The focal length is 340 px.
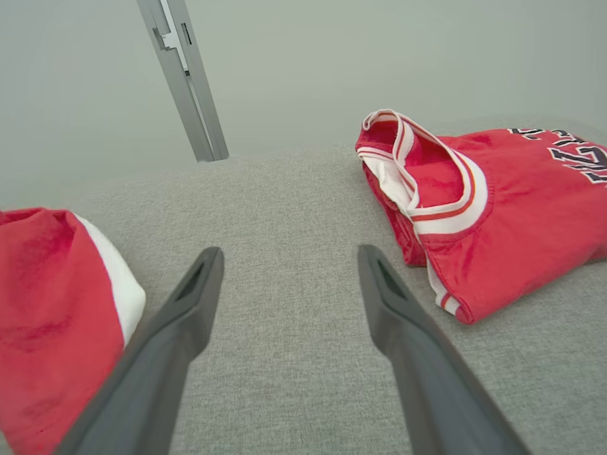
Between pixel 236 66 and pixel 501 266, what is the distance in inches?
23.13

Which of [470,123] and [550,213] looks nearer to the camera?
[550,213]

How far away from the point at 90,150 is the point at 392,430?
2.613 ft

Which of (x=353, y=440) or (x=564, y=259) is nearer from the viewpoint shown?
(x=353, y=440)

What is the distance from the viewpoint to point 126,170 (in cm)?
73.9

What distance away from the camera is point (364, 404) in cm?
16.8

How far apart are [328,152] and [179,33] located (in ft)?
1.34

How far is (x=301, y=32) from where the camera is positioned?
597 millimetres

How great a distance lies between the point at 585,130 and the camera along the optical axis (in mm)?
387

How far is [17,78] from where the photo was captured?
0.60 metres

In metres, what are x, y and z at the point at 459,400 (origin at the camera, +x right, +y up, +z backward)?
(0.029, -0.032, -0.064)

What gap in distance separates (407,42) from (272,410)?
65.5 centimetres

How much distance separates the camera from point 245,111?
677 mm

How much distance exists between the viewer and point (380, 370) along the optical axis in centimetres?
17.9

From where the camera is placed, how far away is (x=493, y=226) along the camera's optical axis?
8.64 inches

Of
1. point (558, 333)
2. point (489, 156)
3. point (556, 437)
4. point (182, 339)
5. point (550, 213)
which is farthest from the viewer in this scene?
point (489, 156)

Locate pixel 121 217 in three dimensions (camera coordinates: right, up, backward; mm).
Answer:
(-185, 10, -328)

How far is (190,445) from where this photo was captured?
16.0 centimetres

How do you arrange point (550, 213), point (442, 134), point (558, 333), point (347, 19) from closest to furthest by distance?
point (558, 333) < point (550, 213) < point (442, 134) < point (347, 19)

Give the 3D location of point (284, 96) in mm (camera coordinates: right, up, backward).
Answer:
(-38, 259, -664)

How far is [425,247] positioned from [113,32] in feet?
2.19

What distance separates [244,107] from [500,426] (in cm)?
69.0

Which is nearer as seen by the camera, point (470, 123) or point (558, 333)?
point (558, 333)
